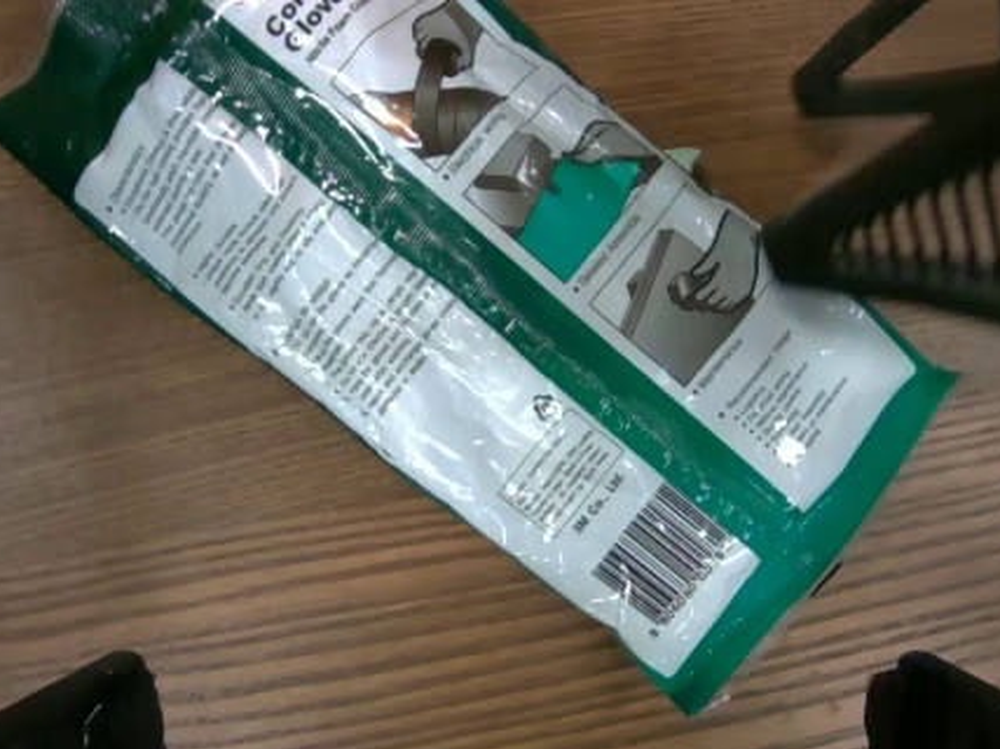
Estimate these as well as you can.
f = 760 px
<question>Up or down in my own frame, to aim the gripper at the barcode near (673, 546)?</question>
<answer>down</answer>
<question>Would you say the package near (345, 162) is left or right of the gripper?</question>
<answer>left</answer>
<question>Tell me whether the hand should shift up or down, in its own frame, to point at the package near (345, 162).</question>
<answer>up</answer>
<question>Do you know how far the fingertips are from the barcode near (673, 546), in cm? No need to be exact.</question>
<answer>14 centimetres</answer>
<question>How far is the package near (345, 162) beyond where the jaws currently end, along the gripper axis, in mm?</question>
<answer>153 millimetres</answer>
